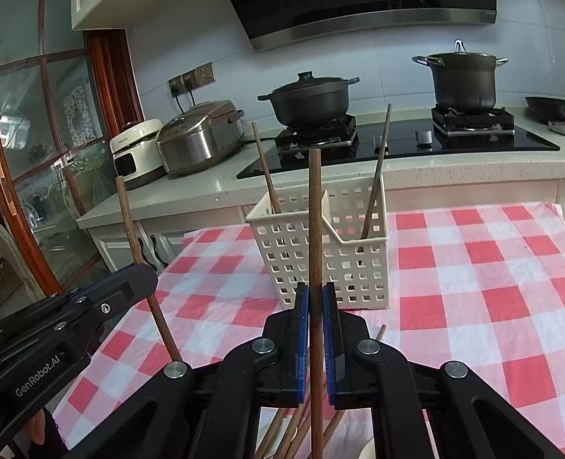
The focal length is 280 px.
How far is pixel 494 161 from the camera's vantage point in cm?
40.3

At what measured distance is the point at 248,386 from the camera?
64 millimetres

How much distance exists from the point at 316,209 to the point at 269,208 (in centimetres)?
23.6

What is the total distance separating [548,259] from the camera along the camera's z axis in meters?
0.271

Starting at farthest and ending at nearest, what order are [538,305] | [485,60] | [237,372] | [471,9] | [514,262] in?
[471,9]
[485,60]
[514,262]
[538,305]
[237,372]

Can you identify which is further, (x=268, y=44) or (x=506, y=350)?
(x=268, y=44)

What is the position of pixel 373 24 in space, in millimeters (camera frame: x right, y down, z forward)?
(285, -698, 723)

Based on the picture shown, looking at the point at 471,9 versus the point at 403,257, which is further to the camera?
the point at 471,9

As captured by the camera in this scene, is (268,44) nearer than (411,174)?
No

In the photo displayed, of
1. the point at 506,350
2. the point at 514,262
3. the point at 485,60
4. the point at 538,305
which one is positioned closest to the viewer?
the point at 506,350

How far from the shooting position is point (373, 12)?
681 mm

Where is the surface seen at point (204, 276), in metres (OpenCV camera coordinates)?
(-0.148, 0.088, 0.505)

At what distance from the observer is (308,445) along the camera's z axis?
0.650ft

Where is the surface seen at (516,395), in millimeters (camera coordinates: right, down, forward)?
(212, 161, 156)

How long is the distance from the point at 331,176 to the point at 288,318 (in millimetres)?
450

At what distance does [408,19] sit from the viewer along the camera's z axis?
66.9 cm

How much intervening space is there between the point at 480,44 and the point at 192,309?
1220mm

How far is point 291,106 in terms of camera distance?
2.296 feet

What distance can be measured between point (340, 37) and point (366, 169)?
696 millimetres

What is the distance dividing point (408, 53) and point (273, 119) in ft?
1.994

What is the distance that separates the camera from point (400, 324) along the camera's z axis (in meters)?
0.293

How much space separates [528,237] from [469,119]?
380 mm

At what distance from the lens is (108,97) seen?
112.2 centimetres
